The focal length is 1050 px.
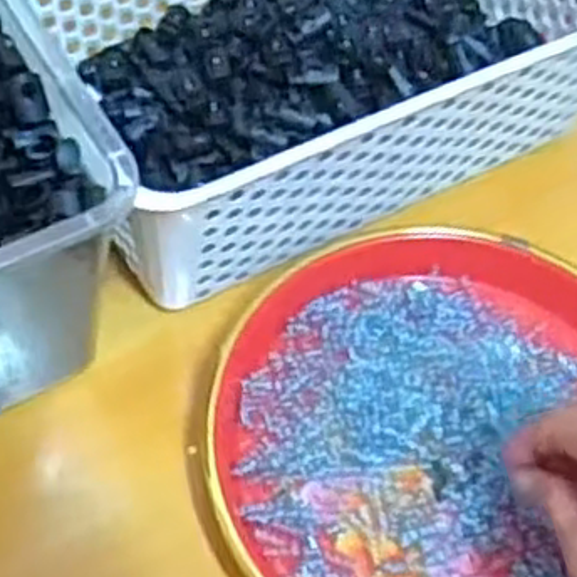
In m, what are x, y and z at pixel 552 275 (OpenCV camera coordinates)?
(0.131, -0.007, 0.529)

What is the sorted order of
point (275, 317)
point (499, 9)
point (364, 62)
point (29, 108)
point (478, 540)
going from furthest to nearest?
point (499, 9) > point (364, 62) > point (275, 317) > point (478, 540) > point (29, 108)

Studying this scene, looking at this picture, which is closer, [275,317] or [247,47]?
[275,317]

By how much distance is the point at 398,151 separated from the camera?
19.74 inches

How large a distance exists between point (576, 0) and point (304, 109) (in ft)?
0.551

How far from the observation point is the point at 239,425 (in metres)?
0.489

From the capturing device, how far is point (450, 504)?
478 millimetres

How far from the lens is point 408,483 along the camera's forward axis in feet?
1.582

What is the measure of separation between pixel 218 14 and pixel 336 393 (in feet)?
0.741

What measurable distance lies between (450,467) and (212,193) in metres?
0.165

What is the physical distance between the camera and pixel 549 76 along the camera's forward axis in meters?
0.521

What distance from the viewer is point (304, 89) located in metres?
0.559

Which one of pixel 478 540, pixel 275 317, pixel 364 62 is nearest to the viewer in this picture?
pixel 478 540

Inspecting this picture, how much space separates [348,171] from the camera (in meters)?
0.494

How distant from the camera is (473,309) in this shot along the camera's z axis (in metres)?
0.529

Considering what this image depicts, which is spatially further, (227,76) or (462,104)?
(227,76)

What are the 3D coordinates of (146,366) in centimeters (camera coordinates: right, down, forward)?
(-7.0, 3.8, 51.8)

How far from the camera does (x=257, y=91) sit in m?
0.564

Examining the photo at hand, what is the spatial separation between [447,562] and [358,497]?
1.84 inches

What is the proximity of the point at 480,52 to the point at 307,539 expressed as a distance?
0.284 metres

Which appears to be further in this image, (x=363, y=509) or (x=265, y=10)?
(x=265, y=10)

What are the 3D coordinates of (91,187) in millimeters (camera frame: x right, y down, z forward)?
(-77, -39, 406)

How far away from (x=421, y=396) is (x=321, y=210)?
0.101 m
